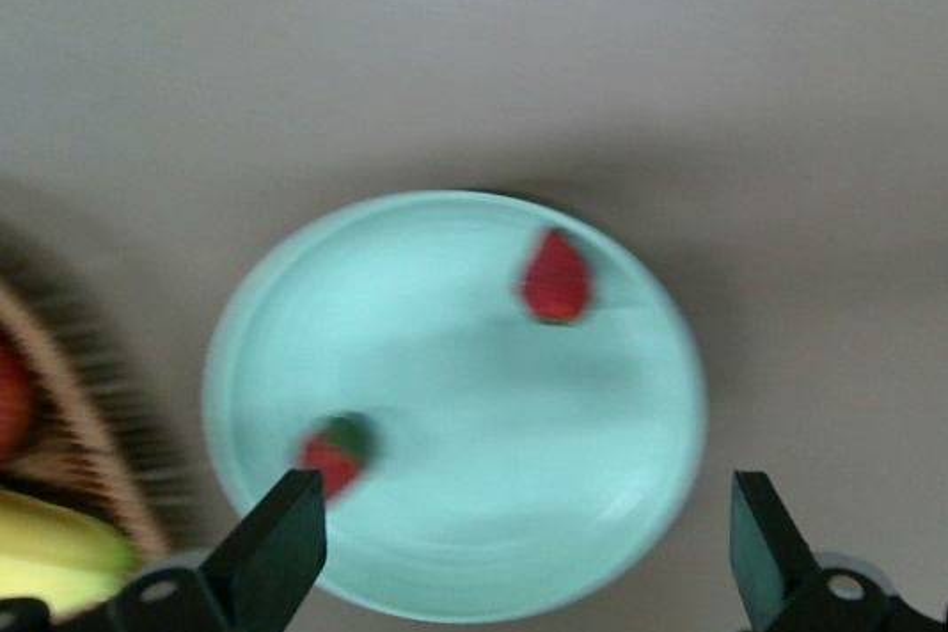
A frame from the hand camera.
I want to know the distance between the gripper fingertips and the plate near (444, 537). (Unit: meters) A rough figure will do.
0.18 meters
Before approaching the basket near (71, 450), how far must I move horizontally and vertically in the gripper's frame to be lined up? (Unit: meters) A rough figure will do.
0.20 meters left, 0.04 meters down
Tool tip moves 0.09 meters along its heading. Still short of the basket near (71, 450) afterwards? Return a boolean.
true
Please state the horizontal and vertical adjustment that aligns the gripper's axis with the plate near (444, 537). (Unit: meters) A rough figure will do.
0.05 meters left, 0.09 meters down
